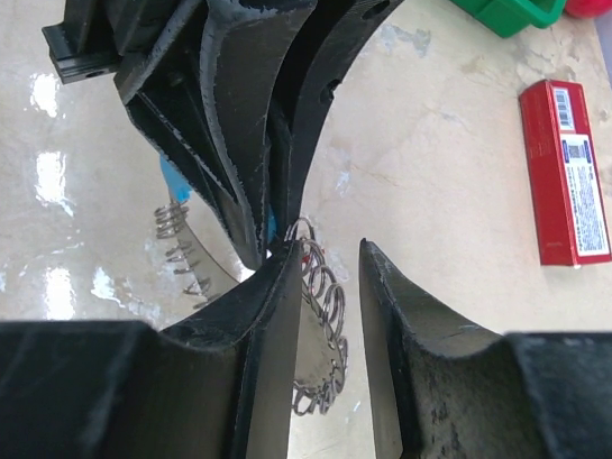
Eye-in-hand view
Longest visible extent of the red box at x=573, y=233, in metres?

That's around 0.183 m.

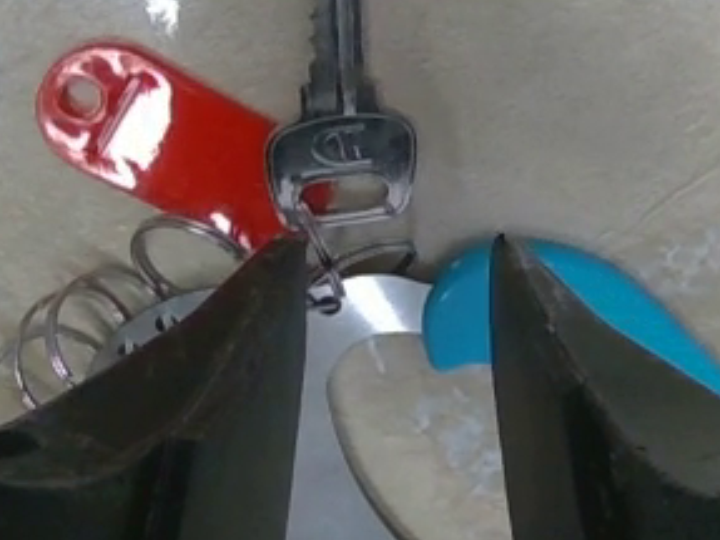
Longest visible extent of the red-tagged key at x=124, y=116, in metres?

That's around 0.039 m.

